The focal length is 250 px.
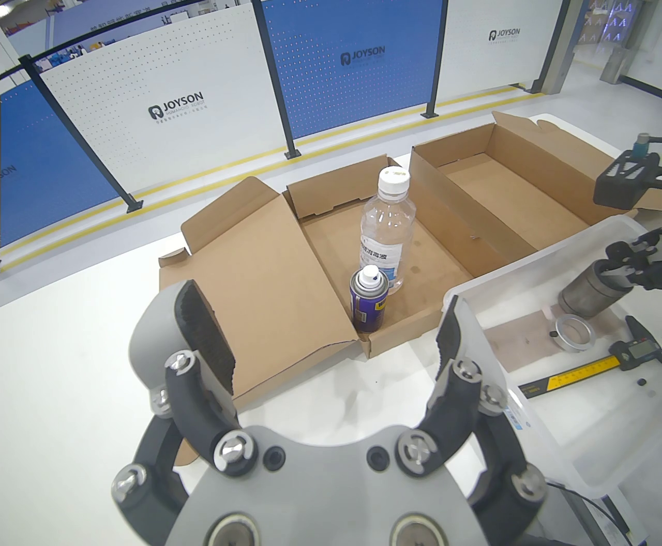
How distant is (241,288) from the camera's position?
1.211 ft

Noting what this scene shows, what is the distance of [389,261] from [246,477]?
0.885ft

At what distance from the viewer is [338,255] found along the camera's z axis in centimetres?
42.6

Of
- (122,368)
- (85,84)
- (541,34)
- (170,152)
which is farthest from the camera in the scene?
(541,34)

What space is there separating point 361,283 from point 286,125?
2.313 meters

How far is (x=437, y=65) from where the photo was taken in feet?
6.878

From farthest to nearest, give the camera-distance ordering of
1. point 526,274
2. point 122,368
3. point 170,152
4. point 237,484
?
point 170,152 > point 122,368 > point 526,274 > point 237,484

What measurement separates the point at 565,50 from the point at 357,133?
91.34 inches

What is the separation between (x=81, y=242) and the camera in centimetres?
193.1

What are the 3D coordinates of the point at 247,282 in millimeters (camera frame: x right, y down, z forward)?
(-118, -3, 371)

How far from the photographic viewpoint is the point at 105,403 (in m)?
0.329

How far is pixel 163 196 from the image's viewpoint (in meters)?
2.090

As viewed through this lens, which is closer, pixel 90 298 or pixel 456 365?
pixel 456 365

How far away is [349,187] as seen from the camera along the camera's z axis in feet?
1.547

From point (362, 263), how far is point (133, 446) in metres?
0.376

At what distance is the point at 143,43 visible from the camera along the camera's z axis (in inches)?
55.49

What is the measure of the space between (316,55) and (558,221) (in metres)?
2.192

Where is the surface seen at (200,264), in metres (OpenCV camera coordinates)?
(-0.221, -0.033, 0.433)

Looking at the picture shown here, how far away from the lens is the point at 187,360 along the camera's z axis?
8.7 cm

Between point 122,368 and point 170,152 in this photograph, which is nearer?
point 122,368

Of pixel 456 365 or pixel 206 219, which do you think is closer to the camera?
pixel 456 365

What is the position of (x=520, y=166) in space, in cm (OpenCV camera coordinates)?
(40.1, -24.2, 48.7)

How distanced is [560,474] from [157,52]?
2466mm
